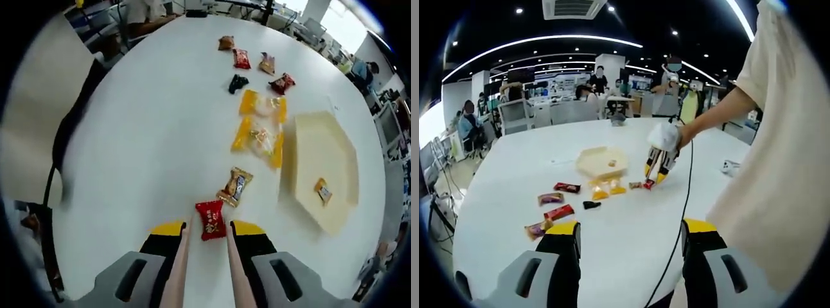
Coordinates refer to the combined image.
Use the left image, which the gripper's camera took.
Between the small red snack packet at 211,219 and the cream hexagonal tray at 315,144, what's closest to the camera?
The small red snack packet is the nearer one.
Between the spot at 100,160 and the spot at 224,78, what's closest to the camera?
The spot at 100,160 is the nearer one.
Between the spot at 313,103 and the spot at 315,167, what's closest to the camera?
The spot at 315,167 is the nearer one.
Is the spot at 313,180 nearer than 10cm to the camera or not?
No
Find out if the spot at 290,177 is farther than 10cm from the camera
Yes
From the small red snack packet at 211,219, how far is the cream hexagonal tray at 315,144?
~20.3cm
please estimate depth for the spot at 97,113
It's about 17.7cm away.
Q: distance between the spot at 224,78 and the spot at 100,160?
Just about 24.4cm.
